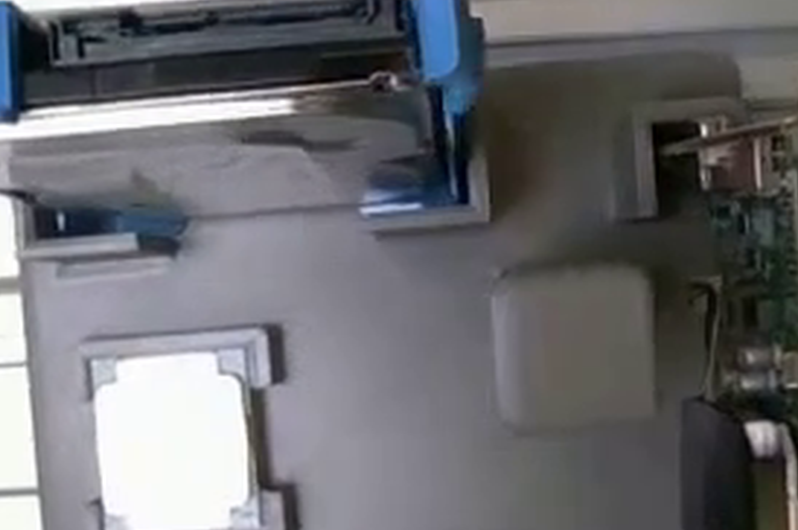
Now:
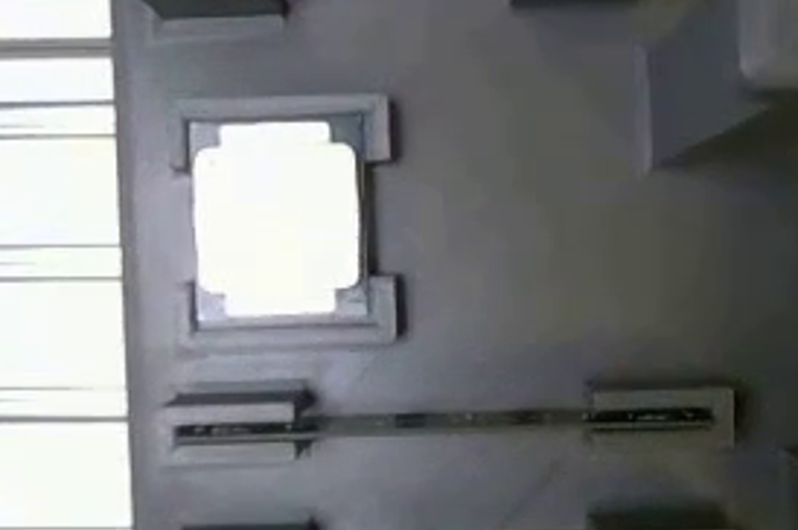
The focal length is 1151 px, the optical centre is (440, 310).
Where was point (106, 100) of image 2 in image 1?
[18, 333]
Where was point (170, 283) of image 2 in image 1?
[80, 505]
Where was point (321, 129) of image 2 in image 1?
[209, 362]
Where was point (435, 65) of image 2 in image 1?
[312, 294]
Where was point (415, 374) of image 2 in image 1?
out of view
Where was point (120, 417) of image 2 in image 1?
out of view
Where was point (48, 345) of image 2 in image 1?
out of view
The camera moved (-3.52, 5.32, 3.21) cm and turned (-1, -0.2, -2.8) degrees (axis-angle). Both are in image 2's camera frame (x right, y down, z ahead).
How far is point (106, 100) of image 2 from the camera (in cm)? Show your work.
In image 1: (18, 333)
Lens distortion: small
With the camera's turn undone = (18, 333) rotated by (1, 0.2, 2.8) degrees = (22, 292)
Parallax in y = 292 - 100 = 192 px
Pixels from centre = 292 - 310 = -18 px
Depth = (focal length × move down - pixels from centre × move ahead) / parallax = (1151 × 5.32 - (-18) × 3.21) / 192 = (6123.32 - (-57.78)) / 192 = 6181.1 / 192 = 32.2 cm
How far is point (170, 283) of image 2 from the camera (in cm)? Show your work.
In image 1: (80, 505)
Lens distortion: small
With the camera's turn undone = (80, 505) rotated by (1, 0.2, 2.8) degrees = (77, 467)
Parallax in y = 467 - 283 = 184 px
Pixels from centre = 467 - 310 = 157 px
Depth = (focal length × move down - pixels from centre × move ahead) / parallax = (1151 × 5.32 - 157 × 3.21) / 184 = (6123.32 - 503.97) / 184 = 5619.35 / 184 = 30.5 cm
